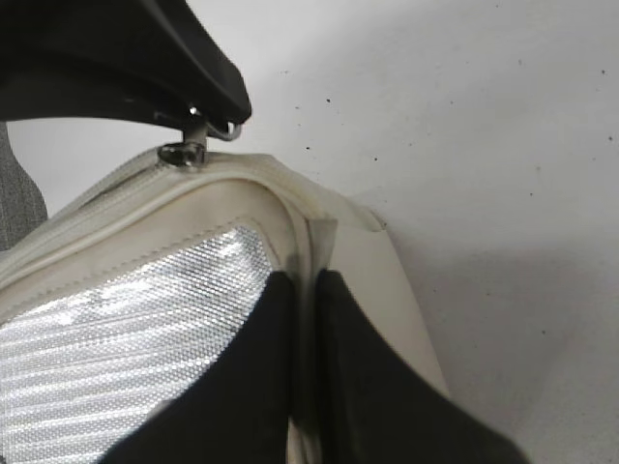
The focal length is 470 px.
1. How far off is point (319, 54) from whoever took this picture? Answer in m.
0.262 m
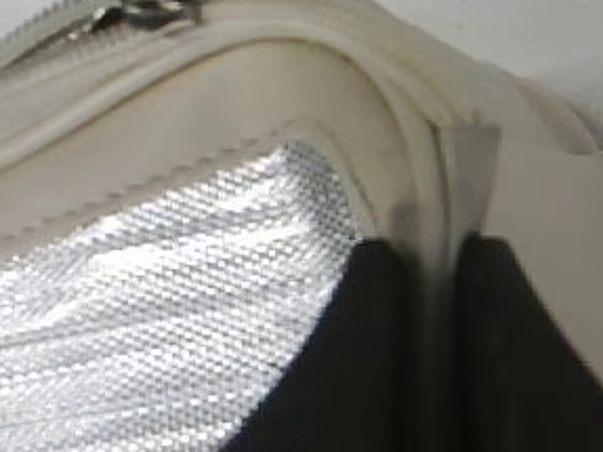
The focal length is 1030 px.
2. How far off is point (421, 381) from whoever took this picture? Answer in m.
0.104 m
